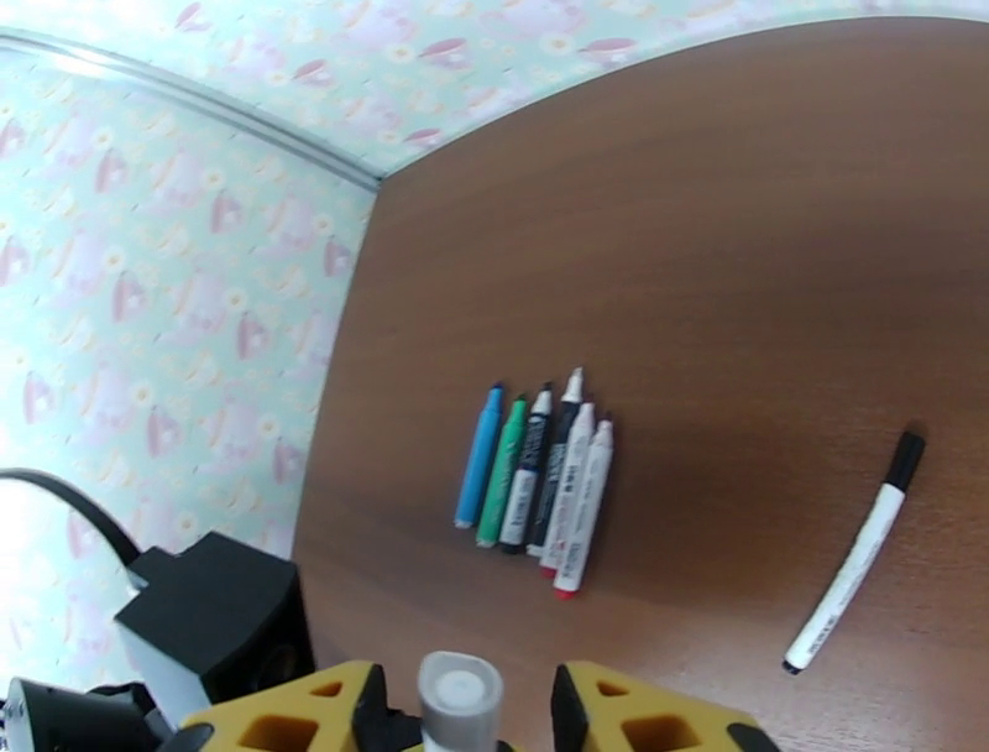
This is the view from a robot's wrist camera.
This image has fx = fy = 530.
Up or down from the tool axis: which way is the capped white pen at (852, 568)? down
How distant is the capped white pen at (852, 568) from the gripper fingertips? roughly 225 millimeters
